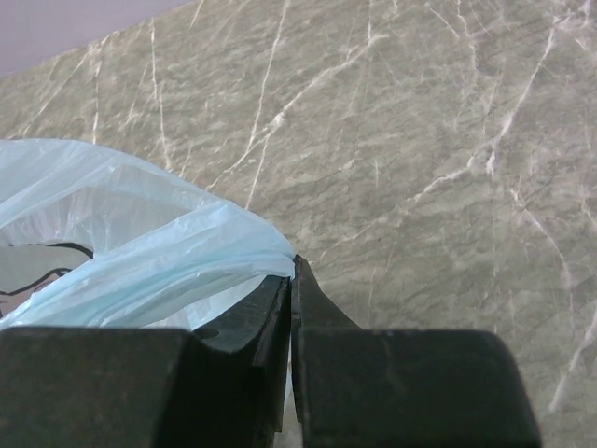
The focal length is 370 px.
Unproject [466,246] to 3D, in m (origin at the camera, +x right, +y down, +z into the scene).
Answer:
(0.126, 0.019, 0.285)

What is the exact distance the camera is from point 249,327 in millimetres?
80

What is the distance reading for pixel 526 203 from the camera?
0.28 metres

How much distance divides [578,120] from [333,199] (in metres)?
0.21

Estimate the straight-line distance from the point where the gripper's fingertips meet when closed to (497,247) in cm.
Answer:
19.9

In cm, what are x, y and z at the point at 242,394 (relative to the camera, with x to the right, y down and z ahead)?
(-1.0, 2.6, 5.5)

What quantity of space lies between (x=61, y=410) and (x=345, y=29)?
1.514ft

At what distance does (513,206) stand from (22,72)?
77.8cm

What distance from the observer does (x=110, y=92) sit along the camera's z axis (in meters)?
0.52

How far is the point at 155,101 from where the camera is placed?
1.573 ft

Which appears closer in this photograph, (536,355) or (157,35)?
(536,355)

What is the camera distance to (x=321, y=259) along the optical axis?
319mm

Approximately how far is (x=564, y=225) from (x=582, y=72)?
0.474 feet

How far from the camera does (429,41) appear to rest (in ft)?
1.23

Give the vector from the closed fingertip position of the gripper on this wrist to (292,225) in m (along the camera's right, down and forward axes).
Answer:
(-0.007, -0.016, 0.193)

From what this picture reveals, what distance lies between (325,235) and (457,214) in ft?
0.37

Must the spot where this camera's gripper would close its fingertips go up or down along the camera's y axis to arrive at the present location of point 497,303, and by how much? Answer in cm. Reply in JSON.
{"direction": "down", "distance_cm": 4.0}

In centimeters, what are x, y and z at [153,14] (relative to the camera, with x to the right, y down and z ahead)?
(-23.6, -32.2, 56.1)

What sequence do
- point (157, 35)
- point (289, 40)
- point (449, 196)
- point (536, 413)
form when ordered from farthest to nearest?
point (157, 35) → point (289, 40) → point (449, 196) → point (536, 413)

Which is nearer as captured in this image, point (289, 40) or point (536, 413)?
point (536, 413)

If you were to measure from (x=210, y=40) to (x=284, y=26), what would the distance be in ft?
0.36

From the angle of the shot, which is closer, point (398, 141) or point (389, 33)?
point (398, 141)

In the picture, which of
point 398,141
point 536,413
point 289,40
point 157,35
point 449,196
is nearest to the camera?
point 536,413

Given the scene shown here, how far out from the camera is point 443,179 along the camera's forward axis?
0.31m

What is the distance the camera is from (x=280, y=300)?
10.0cm

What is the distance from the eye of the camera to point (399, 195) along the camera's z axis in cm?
31.9

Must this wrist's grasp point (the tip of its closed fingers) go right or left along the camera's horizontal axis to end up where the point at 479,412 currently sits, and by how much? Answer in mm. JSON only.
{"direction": "right", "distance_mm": 19}
